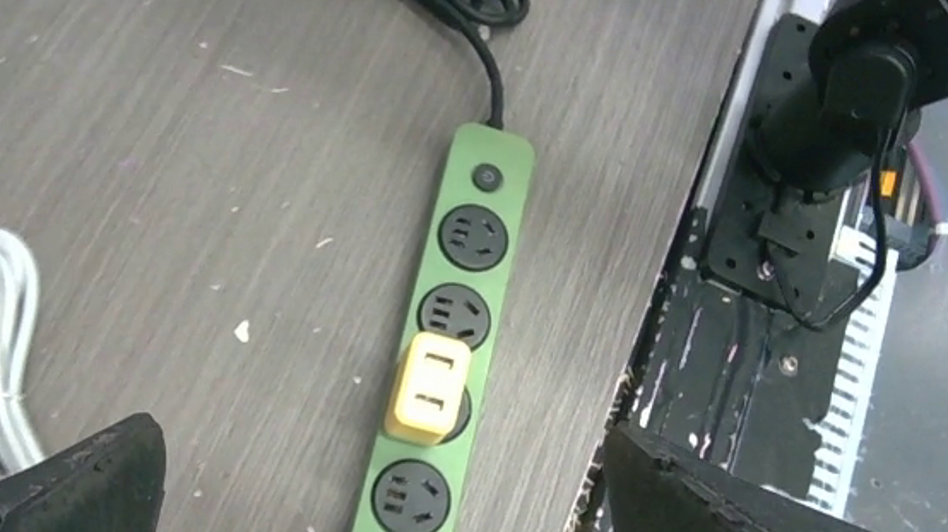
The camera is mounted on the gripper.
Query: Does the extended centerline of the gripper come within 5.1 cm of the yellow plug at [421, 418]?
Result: No
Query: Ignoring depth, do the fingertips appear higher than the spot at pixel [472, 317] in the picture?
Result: No
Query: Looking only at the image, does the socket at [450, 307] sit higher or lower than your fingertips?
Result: Higher
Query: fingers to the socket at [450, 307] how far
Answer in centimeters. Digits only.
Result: 21.6
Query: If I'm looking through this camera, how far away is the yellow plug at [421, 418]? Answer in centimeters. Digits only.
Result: 29.8
